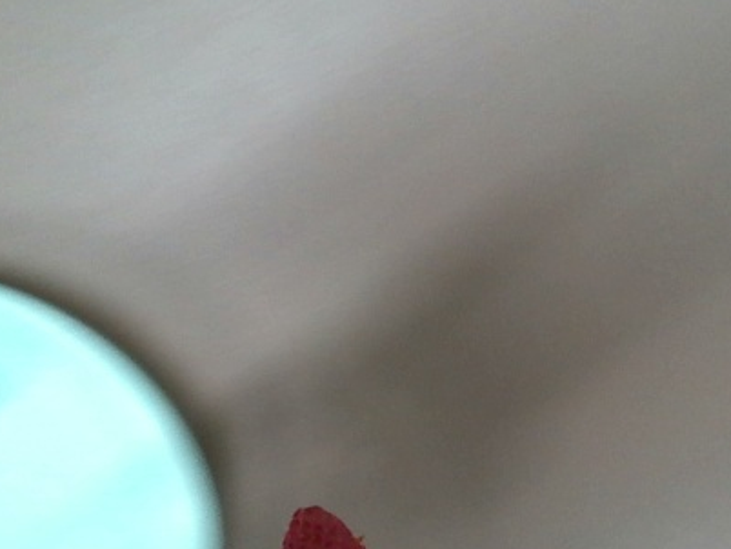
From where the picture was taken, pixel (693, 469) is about 10.8 in away.
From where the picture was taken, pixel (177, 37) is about 9.4 in away.
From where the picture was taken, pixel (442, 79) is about 9.5 in away.
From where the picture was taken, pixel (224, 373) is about 10.3 in away.
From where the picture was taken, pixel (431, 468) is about 10.7 in away.
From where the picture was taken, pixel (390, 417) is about 10.5 in away.
